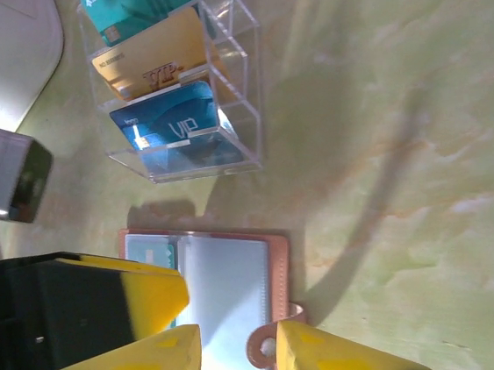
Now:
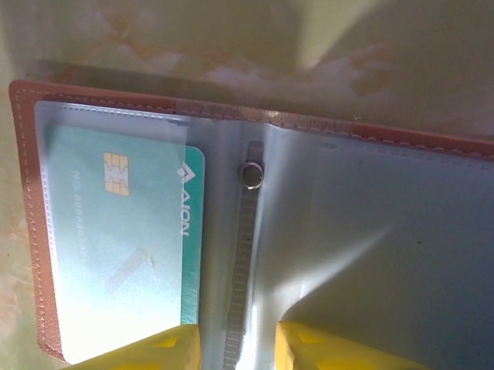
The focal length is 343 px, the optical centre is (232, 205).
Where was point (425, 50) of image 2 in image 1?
[226, 208]
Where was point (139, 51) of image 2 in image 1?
[158, 215]
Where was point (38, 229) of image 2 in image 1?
hidden
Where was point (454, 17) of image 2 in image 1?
[230, 199]
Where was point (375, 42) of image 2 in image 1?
[215, 207]
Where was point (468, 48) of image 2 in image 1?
[234, 207]
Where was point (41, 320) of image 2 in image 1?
hidden
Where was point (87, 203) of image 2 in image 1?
hidden
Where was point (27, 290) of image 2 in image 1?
hidden
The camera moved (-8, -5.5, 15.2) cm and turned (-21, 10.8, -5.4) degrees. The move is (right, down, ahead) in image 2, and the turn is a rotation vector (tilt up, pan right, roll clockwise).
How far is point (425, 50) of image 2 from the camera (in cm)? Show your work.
In image 1: (226, 208)
Lens distortion: small
Without the rotation = (226, 208) rotated by (21, -10.8, 5.4) degrees = (163, 71)
Shift in x = 163 - 425 = -262 px
Pixels from centre = 163 - 232 = -69 px
Depth = (focal length · move right - pixels from centre · move ahead) / shift = (343 · (-8) - (-69) · 15.2) / (-262) = (-2744 - (-1048.8)) / (-262) = -1695.2 / (-262) = 6.5 cm
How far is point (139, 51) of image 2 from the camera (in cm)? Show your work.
In image 1: (158, 215)
Lens distortion: small
Without the rotation = (158, 215) rotated by (21, -10.8, 5.4) degrees = (84, 69)
Shift in x = 84 - 139 = -55 px
Pixels from centre = 84 - 232 = -148 px
Depth = (focal length · move right - pixels from centre · move ahead) / shift = (343 · (-8) - (-148) · 15.2) / (-55) = (-2744 - (-2249.6)) / (-55) = -494.4 / (-55) = 9.0 cm
